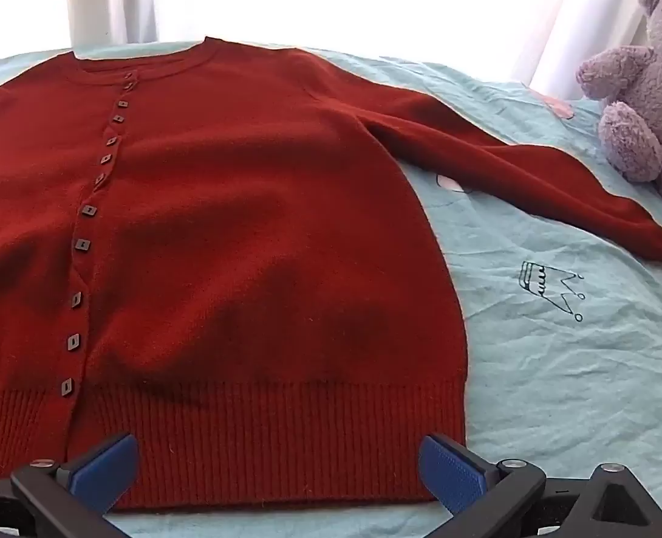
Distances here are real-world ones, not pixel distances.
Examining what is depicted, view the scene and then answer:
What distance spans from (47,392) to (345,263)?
0.186m

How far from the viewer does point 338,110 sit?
38.8cm

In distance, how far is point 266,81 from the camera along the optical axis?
0.428 meters

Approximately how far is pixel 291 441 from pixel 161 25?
59.9 cm

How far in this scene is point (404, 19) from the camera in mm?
612

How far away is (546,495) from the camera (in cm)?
7.8

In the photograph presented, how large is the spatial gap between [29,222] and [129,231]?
7.7 cm

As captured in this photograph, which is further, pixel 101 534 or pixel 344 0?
pixel 344 0

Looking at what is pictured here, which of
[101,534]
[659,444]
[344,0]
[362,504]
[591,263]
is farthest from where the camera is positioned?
[344,0]

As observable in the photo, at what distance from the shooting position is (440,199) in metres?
0.358

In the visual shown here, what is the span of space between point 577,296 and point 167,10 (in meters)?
0.602

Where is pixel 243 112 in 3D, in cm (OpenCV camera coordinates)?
(-7.4, -14.1, 38.1)

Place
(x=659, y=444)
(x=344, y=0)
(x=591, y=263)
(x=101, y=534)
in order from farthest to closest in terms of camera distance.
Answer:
(x=344, y=0)
(x=591, y=263)
(x=659, y=444)
(x=101, y=534)

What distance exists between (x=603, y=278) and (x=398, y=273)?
0.185 m

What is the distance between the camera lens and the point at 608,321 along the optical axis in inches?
11.61

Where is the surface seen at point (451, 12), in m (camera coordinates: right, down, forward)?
(0.192, -0.396, 0.599)

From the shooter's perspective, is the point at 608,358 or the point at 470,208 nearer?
the point at 608,358

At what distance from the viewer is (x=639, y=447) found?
0.236 metres

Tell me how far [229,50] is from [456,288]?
1.243 ft

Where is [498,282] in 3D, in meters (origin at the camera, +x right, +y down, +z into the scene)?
(0.118, 0.007, 0.305)

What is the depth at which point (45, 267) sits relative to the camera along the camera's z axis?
23.3 cm

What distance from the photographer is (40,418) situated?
18.0 centimetres

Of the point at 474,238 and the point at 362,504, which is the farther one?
the point at 474,238
